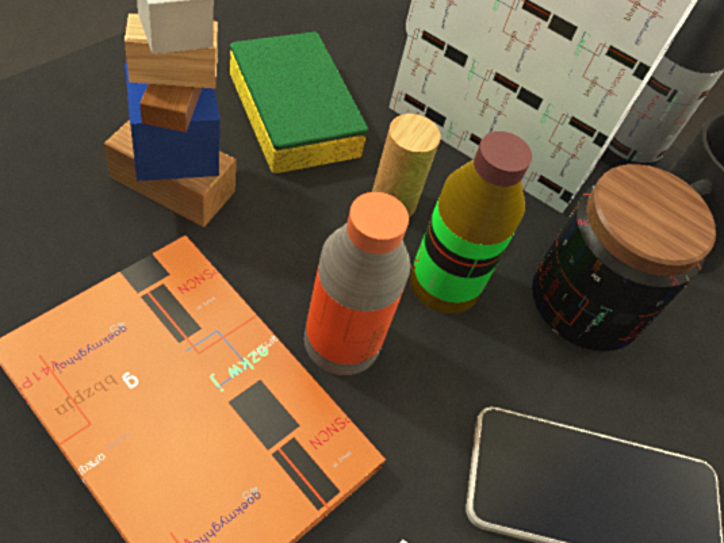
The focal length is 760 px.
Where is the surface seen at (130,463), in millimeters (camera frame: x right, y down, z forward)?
(-124, 103, 412)

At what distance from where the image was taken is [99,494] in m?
0.401

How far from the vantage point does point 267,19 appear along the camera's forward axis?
2.150 ft

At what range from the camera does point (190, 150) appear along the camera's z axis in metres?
0.478

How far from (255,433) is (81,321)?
124 millimetres

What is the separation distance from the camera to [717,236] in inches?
21.16

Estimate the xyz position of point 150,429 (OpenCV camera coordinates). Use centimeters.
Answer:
(-11.6, 8.7, 42.4)

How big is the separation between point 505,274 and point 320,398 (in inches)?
6.86

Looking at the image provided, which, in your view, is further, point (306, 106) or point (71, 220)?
point (306, 106)

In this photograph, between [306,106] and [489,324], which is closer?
[489,324]

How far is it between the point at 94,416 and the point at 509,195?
0.262 metres

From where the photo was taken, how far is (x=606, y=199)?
452 millimetres

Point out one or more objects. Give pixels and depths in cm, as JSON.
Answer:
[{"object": "jar", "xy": [623, 256], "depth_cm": 44.1}, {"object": "bottle", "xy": [690, 61], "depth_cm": 52.7}]

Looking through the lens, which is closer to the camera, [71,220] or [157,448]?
[157,448]

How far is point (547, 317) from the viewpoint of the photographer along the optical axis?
51.6 cm

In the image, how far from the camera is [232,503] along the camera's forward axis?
1.342 feet

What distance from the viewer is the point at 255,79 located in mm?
567

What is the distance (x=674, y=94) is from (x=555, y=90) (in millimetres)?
103
